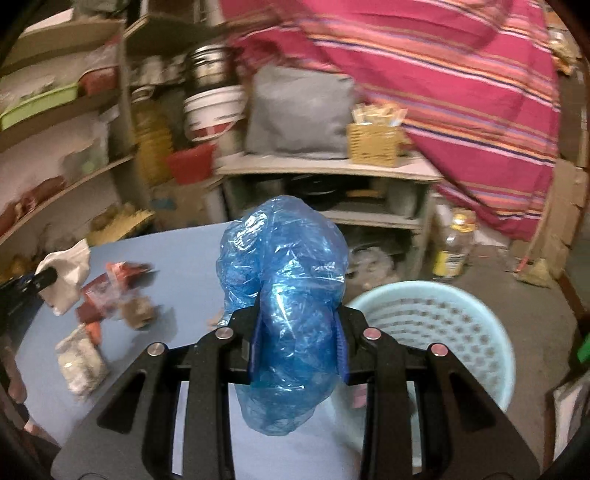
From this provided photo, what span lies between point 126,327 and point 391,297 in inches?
16.62

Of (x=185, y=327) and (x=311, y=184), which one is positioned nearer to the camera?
(x=185, y=327)

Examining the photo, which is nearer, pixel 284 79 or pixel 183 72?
pixel 284 79

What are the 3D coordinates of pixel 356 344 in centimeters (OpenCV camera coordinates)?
(2.2, 4.0, 7.4)

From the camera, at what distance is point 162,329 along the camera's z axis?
0.921ft

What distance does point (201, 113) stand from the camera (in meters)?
0.85

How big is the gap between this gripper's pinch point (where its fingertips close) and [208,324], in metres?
0.22

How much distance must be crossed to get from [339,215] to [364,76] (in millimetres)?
613

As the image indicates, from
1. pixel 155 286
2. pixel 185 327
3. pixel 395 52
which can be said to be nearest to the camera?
pixel 185 327

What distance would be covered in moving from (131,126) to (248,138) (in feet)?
1.74

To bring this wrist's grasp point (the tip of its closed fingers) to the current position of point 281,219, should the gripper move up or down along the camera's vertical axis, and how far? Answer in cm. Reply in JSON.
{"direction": "up", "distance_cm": 4.4}

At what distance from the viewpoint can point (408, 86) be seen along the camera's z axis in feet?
2.35

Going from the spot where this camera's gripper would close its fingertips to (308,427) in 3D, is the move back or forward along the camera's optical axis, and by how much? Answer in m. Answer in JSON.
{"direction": "forward", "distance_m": 0.033}

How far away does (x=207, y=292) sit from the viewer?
1.138ft

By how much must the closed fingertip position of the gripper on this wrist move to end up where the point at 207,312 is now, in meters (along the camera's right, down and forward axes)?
(-0.132, 0.079, 0.180)

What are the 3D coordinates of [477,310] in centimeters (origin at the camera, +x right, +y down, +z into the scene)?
(25.9, 10.7, 23.1)

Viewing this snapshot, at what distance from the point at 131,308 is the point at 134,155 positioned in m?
0.75

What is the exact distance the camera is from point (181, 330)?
280 millimetres

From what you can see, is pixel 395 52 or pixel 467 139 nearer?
pixel 395 52

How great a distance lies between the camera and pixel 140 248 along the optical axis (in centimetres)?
47.9

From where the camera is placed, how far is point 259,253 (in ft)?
0.37

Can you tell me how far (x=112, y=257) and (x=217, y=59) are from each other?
34.40 inches

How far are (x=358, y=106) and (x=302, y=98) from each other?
0.629 feet

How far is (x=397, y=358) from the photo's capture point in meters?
0.06

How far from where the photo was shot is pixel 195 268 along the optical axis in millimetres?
402

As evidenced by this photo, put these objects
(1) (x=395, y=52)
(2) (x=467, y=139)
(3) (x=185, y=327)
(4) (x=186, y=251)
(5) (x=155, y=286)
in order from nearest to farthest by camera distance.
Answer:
(3) (x=185, y=327) < (5) (x=155, y=286) < (4) (x=186, y=251) < (1) (x=395, y=52) < (2) (x=467, y=139)

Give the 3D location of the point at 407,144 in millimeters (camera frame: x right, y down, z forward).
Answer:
(440, -349, 756)
